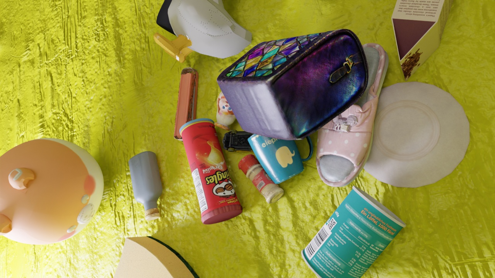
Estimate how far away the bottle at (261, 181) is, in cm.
72.1
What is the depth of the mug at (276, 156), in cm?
69.0
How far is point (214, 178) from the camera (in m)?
0.718
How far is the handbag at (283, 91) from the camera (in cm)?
63.0
